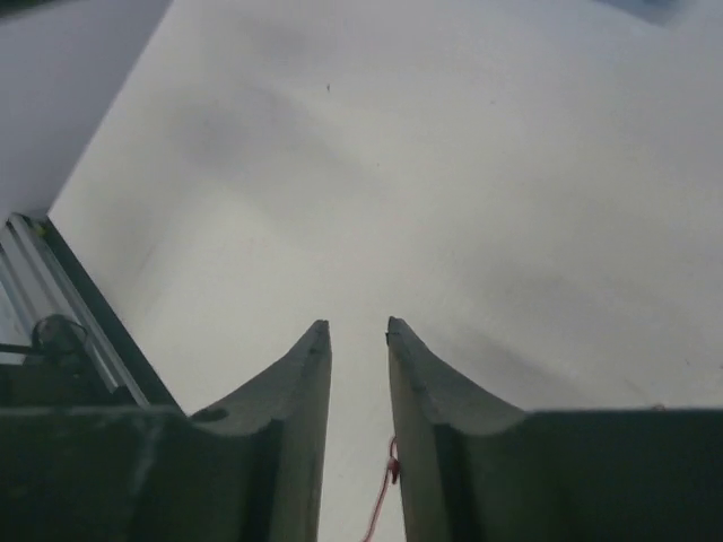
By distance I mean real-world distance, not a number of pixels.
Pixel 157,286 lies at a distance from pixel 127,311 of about 44 millimetres.
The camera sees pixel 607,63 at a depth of 243 millimetres.
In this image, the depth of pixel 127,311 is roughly 403 millimetres.
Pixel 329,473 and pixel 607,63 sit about 287 millimetres from each other.
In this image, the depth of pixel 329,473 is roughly 269 millimetres.
